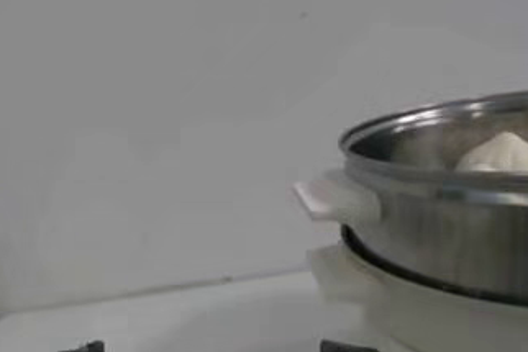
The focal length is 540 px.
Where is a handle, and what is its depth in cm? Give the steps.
Position in the image: (335, 198)
Edges: (297, 197), (377, 197)
Span in the image = 377 - 297 = 80 px
Real span ≈ 5.6 cm
Distance = focal length · real span / span in the image = 540 · 5.6 / 80 = 37.8 cm
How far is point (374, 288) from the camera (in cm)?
35.3
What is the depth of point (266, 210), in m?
0.700
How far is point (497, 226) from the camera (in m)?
0.278
